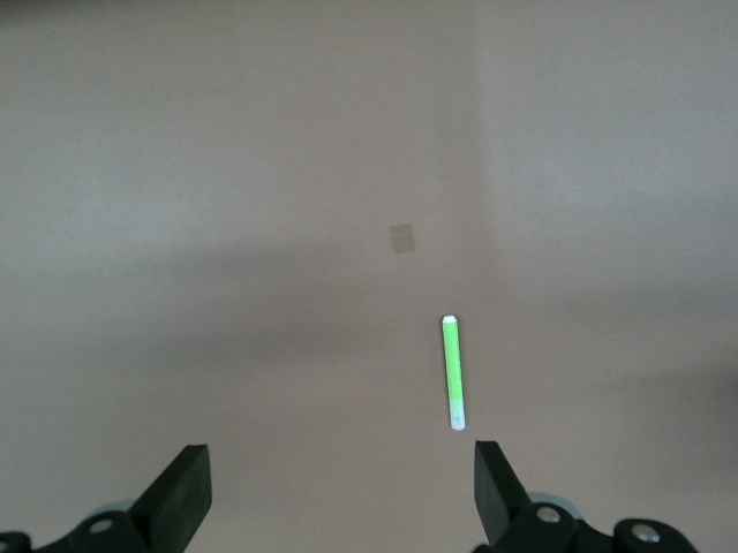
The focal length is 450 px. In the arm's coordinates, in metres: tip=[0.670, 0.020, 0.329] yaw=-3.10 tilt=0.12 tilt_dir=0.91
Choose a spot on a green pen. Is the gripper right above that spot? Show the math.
Green pen: at (452, 371)
Going straight down, the gripper lands at: (386, 283)
Error right in the image ≈ 0.072 m
Error up in the image ≈ -0.100 m
Image right, in the arm's axes = (cos(yaw), sin(yaw)) = (cos(-3.10), sin(-3.10)) = (-0.999, -0.042)
Image up, in the arm's axes = (-sin(yaw), cos(yaw)) = (0.042, -0.999)
Move = error right × image right + error up × image up = 0.072 × (-0.999, -0.042) + (-0.100) × (0.042, -0.999) = (-0.076, 0.097) m
Goal = tip + move = (0.670, 0.020) + (-0.076, 0.097) = (0.594, 0.117) m
Distance to move = √((-0.076)² + 0.097²) = 0.123 m
Lined up (within 0.02 m)? 0.123 ≥ 0.02, so no
